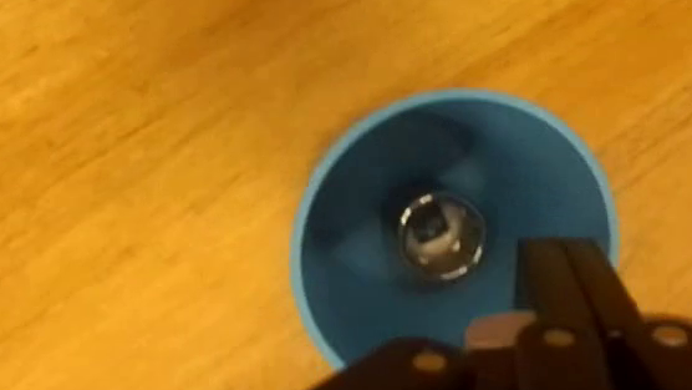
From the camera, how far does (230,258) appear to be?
288 mm

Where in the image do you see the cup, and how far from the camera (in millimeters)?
(357, 180), 281 millimeters

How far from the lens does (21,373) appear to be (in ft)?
0.94

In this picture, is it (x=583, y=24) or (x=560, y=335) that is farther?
(x=583, y=24)

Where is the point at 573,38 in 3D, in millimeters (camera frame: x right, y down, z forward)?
(73, -50, 289)

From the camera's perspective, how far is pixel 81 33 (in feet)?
0.90

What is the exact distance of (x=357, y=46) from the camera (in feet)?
0.93

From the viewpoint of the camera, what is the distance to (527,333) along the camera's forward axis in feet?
0.41

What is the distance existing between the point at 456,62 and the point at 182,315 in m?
0.12

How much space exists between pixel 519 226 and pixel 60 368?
0.484ft

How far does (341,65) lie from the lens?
283mm

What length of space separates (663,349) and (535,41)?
0.18 metres

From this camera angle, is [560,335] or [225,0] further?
[225,0]

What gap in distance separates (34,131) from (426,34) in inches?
4.76

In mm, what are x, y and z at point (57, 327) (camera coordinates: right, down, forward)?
(-88, 40, 286)

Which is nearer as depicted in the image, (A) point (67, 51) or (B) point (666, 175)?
(A) point (67, 51)

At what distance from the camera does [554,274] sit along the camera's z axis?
0.15 m

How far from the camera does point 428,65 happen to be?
0.29 m
